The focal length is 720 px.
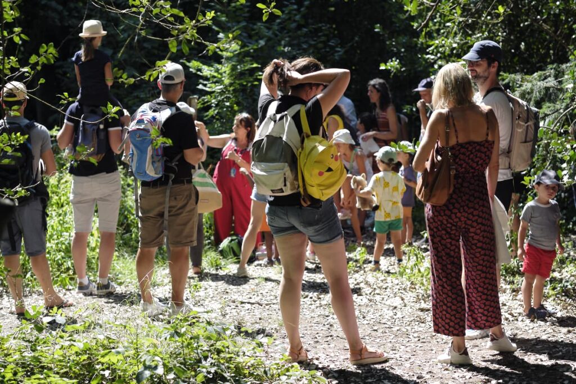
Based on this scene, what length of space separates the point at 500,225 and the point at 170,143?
7.62 feet

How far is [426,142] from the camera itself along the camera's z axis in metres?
4.74

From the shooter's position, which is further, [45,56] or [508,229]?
[508,229]

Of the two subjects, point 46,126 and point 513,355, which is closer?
point 513,355

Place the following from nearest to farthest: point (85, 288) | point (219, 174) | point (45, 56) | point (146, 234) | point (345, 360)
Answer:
point (45, 56)
point (345, 360)
point (146, 234)
point (85, 288)
point (219, 174)

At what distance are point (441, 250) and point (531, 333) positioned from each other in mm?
1433

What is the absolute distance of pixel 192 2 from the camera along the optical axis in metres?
13.6

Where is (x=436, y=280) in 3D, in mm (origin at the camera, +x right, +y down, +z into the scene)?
(1005, 600, 4895)

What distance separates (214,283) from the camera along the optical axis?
25.7ft

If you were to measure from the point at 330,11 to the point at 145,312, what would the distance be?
10182 millimetres

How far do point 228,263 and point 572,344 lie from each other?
446cm

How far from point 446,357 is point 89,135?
12.8 ft

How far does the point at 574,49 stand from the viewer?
7.69 metres

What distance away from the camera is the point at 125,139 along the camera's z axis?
620 centimetres

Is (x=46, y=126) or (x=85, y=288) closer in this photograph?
(x=85, y=288)

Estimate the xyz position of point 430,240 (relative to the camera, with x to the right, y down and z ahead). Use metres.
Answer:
(0.96, 0.33, 4.90)

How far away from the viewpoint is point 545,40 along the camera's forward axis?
9.80 m

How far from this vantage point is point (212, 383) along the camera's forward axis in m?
4.05

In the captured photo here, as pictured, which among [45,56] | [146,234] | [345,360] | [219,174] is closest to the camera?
[45,56]

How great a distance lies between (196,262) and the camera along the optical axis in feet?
26.8

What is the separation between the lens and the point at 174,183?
5.87m

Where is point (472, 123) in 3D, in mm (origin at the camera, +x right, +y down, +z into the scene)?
(1207, -450, 4746)

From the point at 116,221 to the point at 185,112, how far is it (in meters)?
1.87
